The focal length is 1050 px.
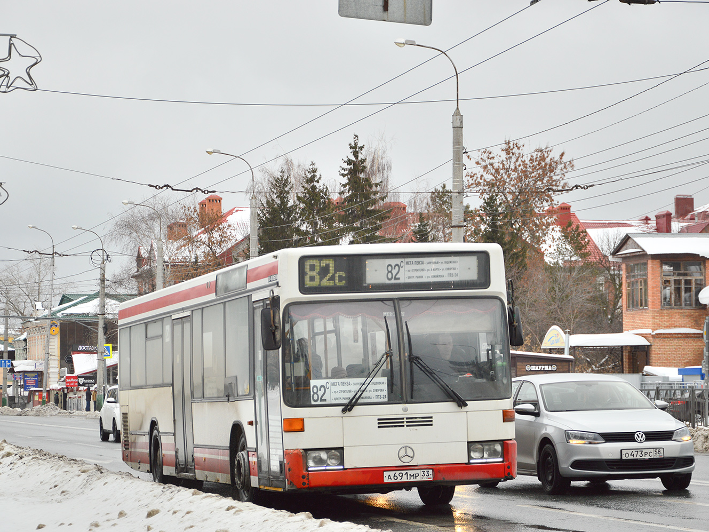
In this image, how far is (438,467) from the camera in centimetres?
1032

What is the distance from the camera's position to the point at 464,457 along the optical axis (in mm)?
10395

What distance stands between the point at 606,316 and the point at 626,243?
1450 centimetres

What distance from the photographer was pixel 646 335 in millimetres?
49548

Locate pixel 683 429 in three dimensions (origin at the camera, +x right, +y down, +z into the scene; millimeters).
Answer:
(3991, 1989, 12706)

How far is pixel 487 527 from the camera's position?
9.96 meters

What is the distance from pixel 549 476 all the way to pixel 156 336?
6.15 meters

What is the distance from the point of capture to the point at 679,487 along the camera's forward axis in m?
12.9

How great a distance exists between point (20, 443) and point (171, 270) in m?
36.9

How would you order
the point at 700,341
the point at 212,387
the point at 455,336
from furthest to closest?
the point at 700,341, the point at 212,387, the point at 455,336

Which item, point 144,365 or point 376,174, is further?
point 376,174

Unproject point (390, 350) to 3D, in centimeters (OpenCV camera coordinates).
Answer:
(36, 83, 1034)

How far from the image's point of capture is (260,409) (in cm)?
1111

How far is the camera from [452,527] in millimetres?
10044

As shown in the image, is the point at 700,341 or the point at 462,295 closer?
the point at 462,295

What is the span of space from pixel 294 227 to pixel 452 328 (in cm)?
5490

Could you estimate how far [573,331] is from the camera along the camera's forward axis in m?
59.9

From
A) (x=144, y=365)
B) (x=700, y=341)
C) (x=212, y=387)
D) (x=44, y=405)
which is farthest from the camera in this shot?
(x=44, y=405)

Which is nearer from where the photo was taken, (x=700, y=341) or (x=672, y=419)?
(x=672, y=419)

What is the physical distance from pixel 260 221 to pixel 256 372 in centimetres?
5502

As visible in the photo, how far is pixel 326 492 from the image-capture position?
10.7 metres

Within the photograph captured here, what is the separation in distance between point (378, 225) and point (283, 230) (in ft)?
19.4

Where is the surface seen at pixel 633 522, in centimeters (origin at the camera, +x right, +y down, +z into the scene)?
(267, 245, 1003)
